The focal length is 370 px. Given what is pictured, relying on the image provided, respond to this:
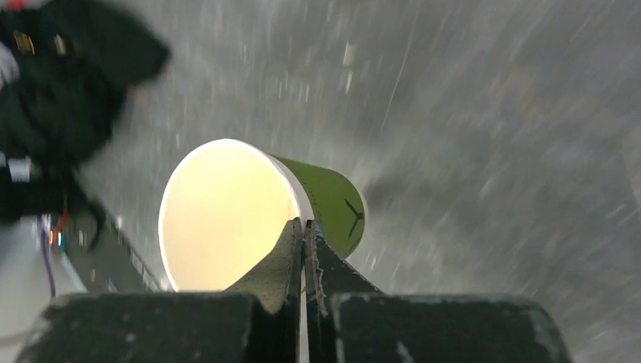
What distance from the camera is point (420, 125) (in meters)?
0.30

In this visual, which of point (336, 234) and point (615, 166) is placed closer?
point (336, 234)

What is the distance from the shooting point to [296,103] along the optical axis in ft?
1.16

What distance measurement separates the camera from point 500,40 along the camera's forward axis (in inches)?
10.69

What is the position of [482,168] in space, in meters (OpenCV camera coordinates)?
(0.121, -0.009, 0.277)

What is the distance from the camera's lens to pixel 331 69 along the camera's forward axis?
0.34 meters

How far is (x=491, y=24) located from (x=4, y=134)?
0.58 meters

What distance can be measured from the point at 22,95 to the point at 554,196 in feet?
1.97

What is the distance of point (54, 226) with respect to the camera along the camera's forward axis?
0.54m

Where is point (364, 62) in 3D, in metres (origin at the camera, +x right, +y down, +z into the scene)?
(0.038, -0.104, 0.321)

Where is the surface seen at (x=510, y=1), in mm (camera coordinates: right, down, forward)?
(137, -131, 269)

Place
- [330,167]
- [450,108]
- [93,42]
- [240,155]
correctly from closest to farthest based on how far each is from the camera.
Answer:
1. [240,155]
2. [450,108]
3. [330,167]
4. [93,42]

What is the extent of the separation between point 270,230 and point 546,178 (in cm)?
19.5

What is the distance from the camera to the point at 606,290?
0.796ft

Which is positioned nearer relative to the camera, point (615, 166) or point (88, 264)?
point (615, 166)

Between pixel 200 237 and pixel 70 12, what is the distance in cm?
43.8

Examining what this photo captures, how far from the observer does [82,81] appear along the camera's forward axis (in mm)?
437

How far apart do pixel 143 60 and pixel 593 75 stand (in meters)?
0.44

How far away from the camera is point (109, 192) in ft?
1.61

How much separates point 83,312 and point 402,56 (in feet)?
1.02

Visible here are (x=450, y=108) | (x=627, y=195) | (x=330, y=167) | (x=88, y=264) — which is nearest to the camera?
(x=627, y=195)

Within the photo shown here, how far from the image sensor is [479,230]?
0.28 m

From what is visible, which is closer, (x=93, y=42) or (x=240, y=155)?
(x=240, y=155)
